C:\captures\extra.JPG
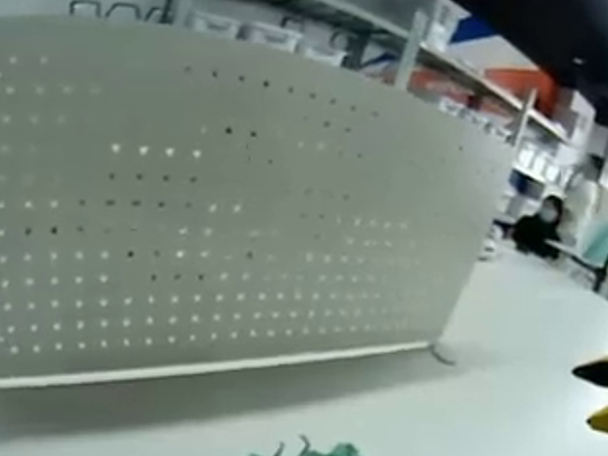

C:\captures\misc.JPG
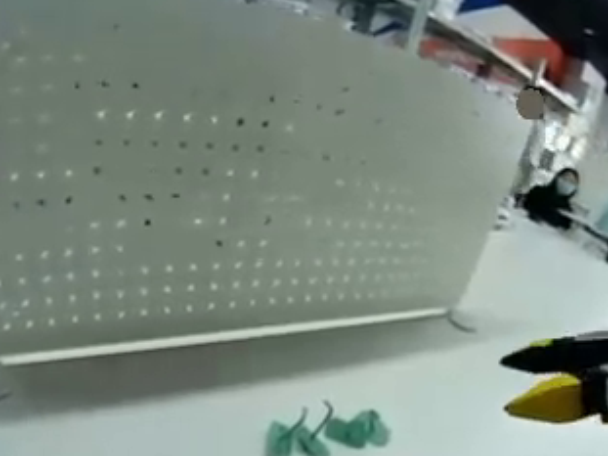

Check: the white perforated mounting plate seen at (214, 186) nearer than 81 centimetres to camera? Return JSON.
{"estimate": true}
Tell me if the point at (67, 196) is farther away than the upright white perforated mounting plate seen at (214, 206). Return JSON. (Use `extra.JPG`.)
{"estimate": false}
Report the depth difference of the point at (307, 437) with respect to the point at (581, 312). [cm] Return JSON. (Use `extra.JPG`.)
{"estimate_cm": -82.4}
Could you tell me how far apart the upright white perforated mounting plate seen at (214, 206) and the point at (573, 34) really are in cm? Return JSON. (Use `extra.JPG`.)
{"estimate_cm": 411.2}
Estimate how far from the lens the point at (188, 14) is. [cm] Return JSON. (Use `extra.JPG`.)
{"estimate_cm": 194.9}
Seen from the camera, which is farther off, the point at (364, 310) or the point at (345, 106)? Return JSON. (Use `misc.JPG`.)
{"estimate": "point at (364, 310)"}
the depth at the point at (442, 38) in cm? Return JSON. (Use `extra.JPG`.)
{"estimate_cm": 272.5}
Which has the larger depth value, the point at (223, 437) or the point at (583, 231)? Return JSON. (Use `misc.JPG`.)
{"estimate": "point at (583, 231)"}
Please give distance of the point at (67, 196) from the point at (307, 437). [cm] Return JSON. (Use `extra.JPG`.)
{"estimate_cm": 34.6}
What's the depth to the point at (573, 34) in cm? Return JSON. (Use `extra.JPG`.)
{"estimate_cm": 300.0}
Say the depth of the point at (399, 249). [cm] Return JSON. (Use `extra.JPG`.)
{"estimate_cm": 55.3}
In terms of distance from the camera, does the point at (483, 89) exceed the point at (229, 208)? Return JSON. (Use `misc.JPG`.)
{"estimate": true}
